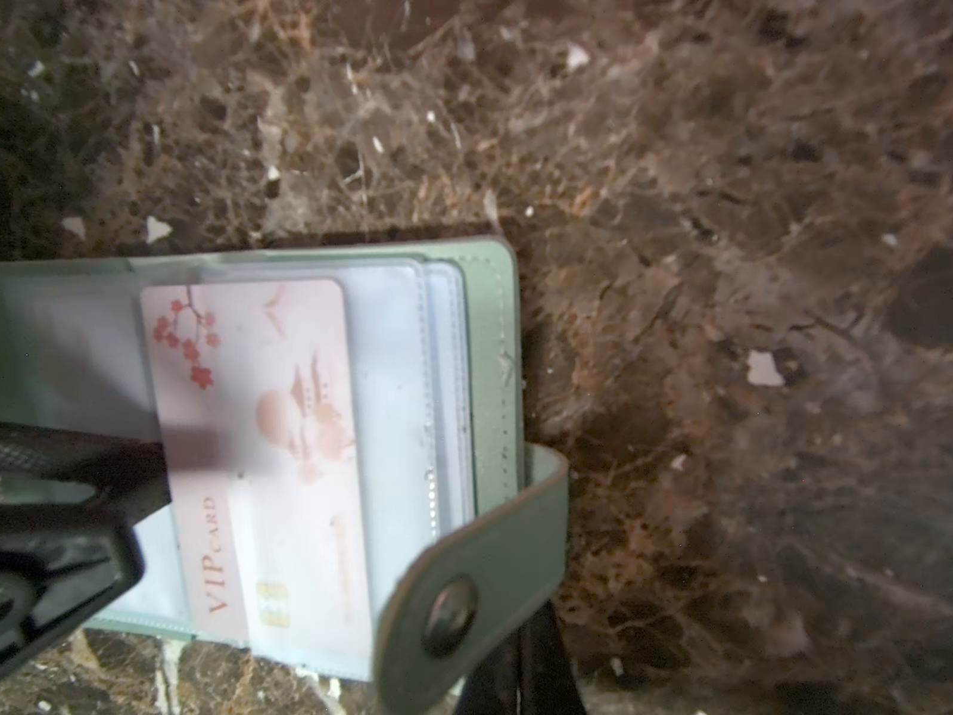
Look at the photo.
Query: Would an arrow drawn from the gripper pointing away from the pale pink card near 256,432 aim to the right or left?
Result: Right.
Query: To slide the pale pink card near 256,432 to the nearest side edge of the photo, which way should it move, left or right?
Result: Left.
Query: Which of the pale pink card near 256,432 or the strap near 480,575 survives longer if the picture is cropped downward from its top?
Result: The strap.
